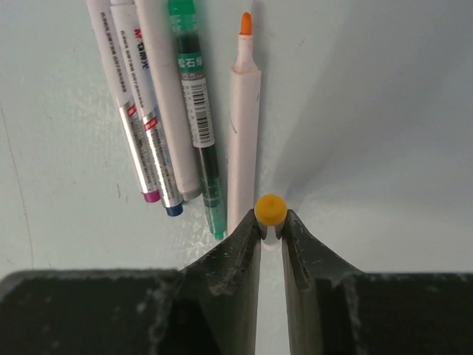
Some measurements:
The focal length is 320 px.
[request] The pen at (x=244, y=72) within 4 centimetres of the fingers' ends? Yes or no?
[reply] no
[request] Is the yellow cap at (x=270, y=208) less than 1 centimetre from the gripper's fingertips? Yes or no?
[reply] no
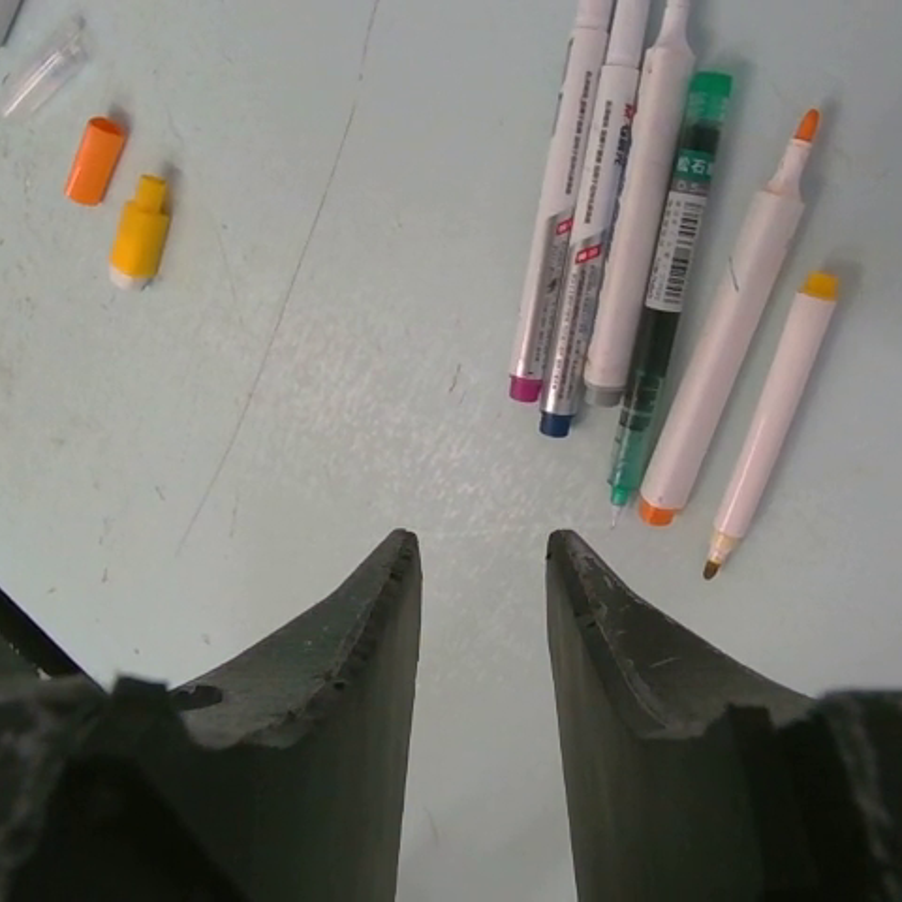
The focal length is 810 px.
[request] The yellow cap at (x=141, y=226) within 50 centimetres of the fingers' ends? Yes or no?
[reply] yes
[request] Is the white pen at (x=818, y=295) less than 20 centimetres from the gripper's fingertips? Yes or no?
[reply] yes
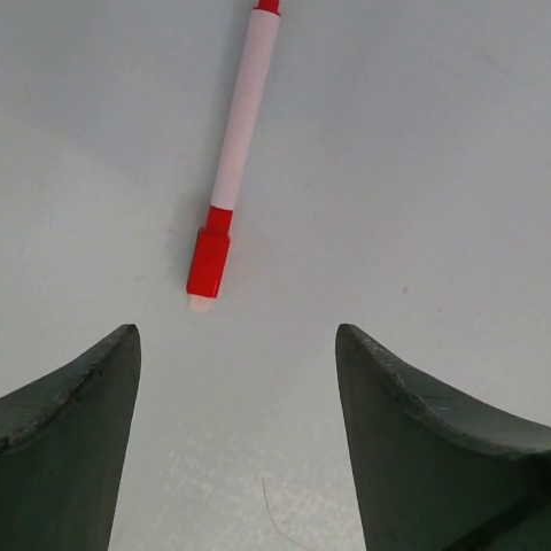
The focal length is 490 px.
[request] The slim white red-ended pen at (x=233, y=165) within 3 centimetres of the fingers' ends? Yes or no?
[reply] no
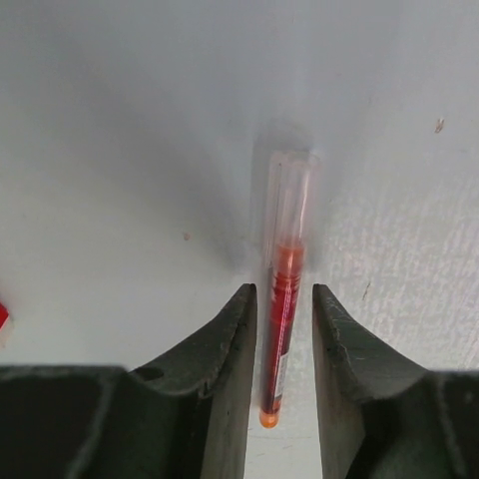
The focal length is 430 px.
[request] The red pen at (x=294, y=167) within 3 centimetres of the fingers' ends? Yes or no?
[reply] no
